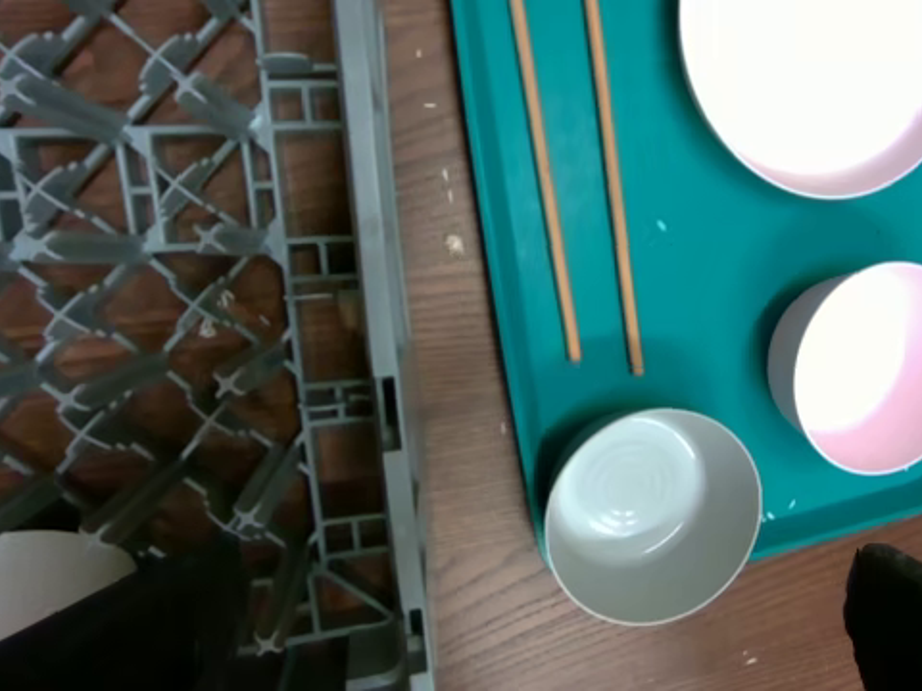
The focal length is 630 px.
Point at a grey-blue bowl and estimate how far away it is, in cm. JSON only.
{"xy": [654, 515], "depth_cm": 37.1}
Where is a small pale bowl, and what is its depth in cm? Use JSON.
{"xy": [880, 365], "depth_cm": 38.5}
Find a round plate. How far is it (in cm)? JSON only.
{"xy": [828, 87], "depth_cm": 35.4}
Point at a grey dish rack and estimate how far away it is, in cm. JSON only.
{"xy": [146, 233], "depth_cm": 27.8}
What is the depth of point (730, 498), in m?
0.35
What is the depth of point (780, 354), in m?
0.35
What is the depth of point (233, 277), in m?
0.29
